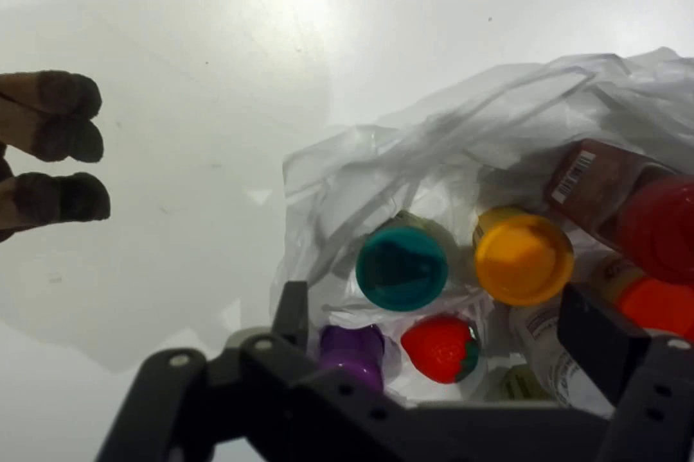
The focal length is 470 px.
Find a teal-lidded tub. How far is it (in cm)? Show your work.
Pixel: (401, 270)
Edge pixels: (355, 268), (448, 268)
Size in the image = 448 - 355 = 93 px
True size ≈ 5.1 cm
Depth = focal length × true size / size in the image = 470 × 5.1 / 93 = 25.8 cm
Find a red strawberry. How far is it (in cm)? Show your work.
Pixel: (441, 350)
Edge pixels: (425, 318), (464, 378)
Size in the image = √((464 - 425)² + (378 - 318)²) = 72 px
True size ≈ 4.3 cm
Depth = focal length × true size / size in the image = 470 × 4.3 / 72 = 28.1 cm
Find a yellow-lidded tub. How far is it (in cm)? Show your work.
Pixel: (525, 260)
Edge pixels: (473, 255), (573, 258)
Size in the image = √((573 - 473)² + (258 - 255)²) = 100 px
True size ≈ 5.1 cm
Depth = focal length × true size / size in the image = 470 × 5.1 / 100 = 24.0 cm
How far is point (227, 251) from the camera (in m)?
0.329
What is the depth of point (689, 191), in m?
0.179
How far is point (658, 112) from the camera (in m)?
0.224
